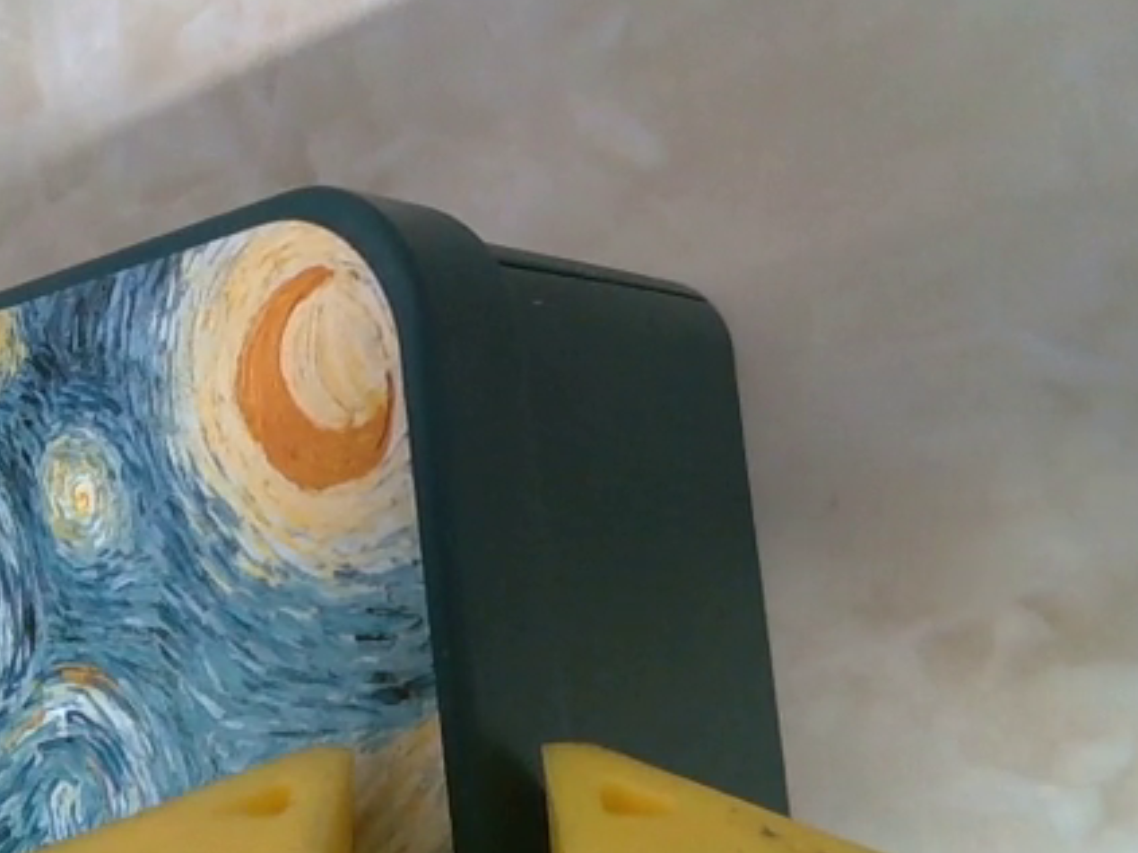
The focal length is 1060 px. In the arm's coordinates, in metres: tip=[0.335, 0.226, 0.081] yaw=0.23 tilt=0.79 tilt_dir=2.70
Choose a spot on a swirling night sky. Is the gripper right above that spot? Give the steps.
Swirling night sky: pixel (98, 520)
Going straight down, the gripper lands at: (448, 798)
Gap right in the image ≈ -0.043 m
Gap up in the image ≈ 0.022 m
Image right, in the arm's axes = (cos(yaw), sin(yaw)) = (cos(0.23), sin(0.23)) = (0.974, 0.228)
Image up, in the arm's axes = (-sin(yaw), cos(yaw)) = (-0.228, 0.974)
Move = gap right × image right + gap up × image up = -0.043 × (0.974, 0.228) + 0.022 × (-0.228, 0.974) = (-0.047, 0.012) m
New position = tip + move = (0.335, 0.226) + (-0.047, 0.012) = (0.288, 0.238) m
Length of the move = √((-0.047)² + 0.012²) = 0.049 m
Lined up (within 0.02 m)? 0.049 ≥ 0.02, so no
